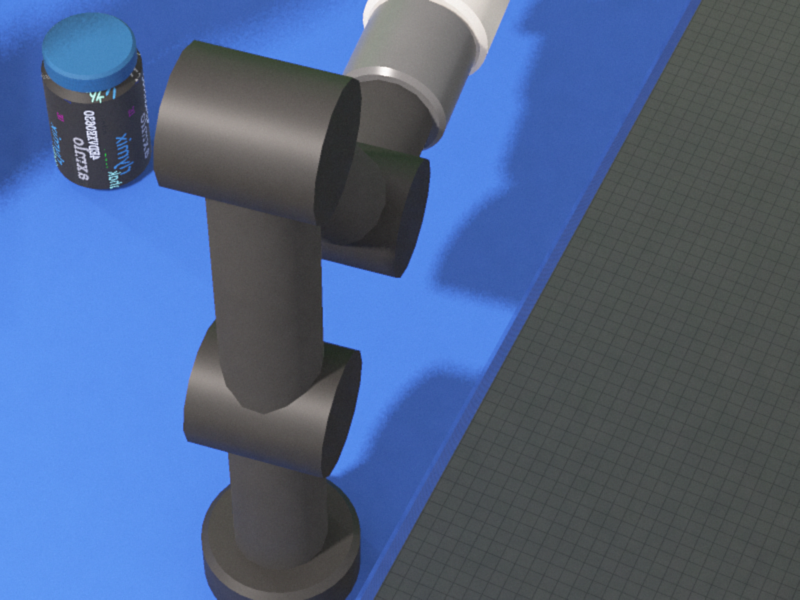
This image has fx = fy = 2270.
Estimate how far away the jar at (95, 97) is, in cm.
146.2
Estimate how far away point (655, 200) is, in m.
2.398
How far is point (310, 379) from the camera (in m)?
1.107
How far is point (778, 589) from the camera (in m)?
2.109
